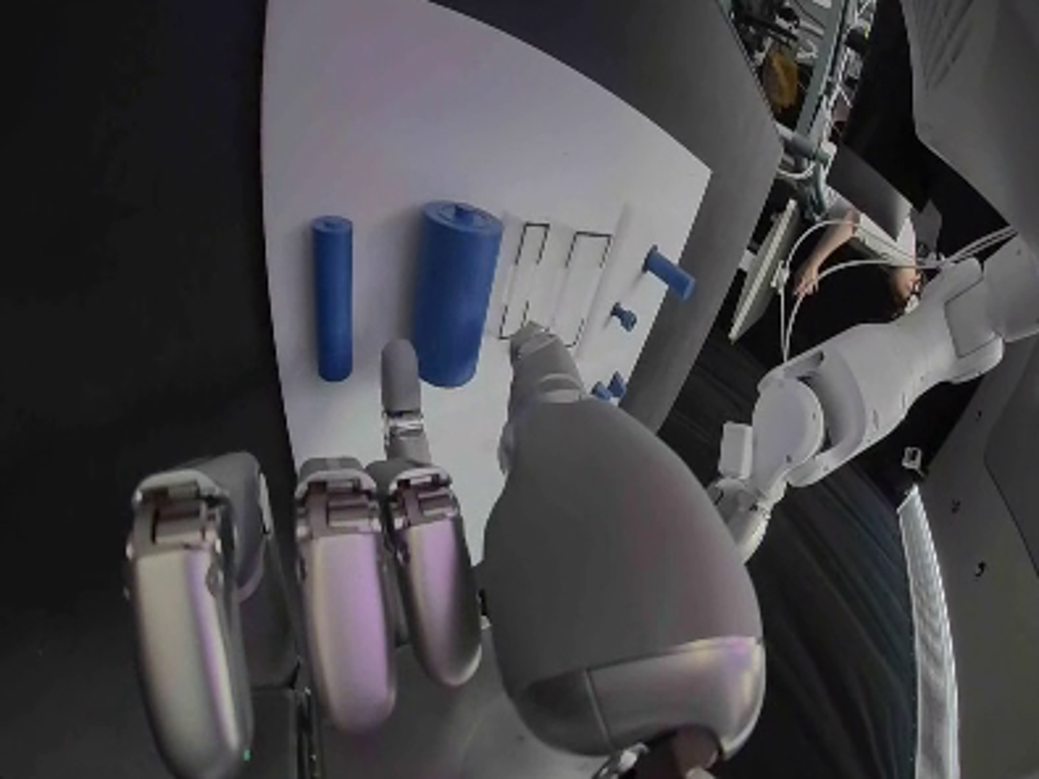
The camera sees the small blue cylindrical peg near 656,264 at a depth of twenty-seven centimetres.
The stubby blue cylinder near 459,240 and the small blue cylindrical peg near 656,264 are twenty-two centimetres apart.
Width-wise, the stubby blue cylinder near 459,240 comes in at three centimetres.
